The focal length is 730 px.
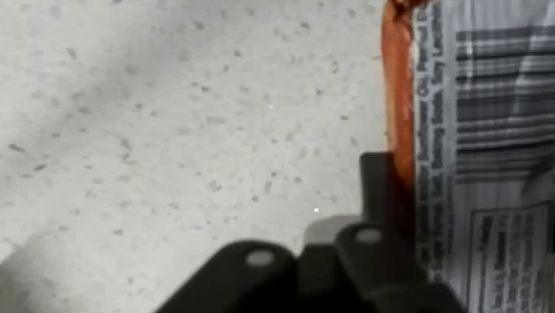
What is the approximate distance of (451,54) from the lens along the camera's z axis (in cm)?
13.6

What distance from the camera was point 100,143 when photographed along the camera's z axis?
0.23m

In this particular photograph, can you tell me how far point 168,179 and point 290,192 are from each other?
0.04 m

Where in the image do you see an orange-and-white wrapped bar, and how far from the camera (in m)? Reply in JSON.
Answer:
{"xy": [510, 58], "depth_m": 0.135}

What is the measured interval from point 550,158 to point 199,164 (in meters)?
0.12

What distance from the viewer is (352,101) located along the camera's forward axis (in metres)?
0.23

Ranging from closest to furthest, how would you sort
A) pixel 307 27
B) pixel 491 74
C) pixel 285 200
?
pixel 491 74 → pixel 307 27 → pixel 285 200

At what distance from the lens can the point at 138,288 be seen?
0.836 ft

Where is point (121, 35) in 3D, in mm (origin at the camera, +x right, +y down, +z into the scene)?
(-46, -36, 221)

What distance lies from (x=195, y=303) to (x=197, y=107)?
5.00 inches

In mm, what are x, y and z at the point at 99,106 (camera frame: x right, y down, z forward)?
(-54, -16, 230)

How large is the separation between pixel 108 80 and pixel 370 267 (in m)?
0.14

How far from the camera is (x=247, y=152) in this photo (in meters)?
0.24

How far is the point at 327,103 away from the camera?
23.2 centimetres

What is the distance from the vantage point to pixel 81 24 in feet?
0.72

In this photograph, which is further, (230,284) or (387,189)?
(387,189)

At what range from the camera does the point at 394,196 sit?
5.97 inches

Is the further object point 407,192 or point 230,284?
point 407,192
